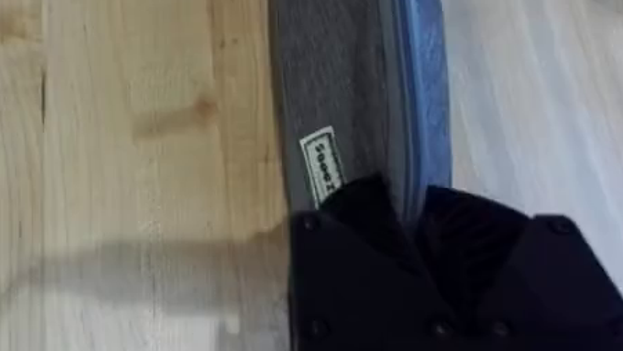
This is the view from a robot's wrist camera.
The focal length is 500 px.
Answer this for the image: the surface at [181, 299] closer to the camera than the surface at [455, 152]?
Yep

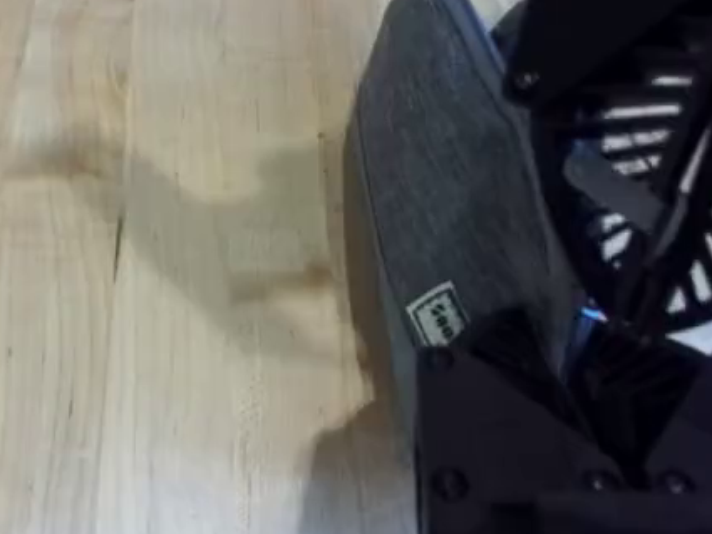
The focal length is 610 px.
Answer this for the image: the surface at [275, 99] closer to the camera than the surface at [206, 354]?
Nope

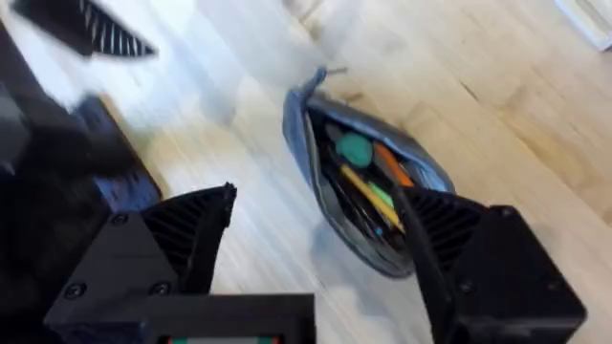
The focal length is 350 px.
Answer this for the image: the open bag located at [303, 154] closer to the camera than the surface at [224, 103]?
Yep

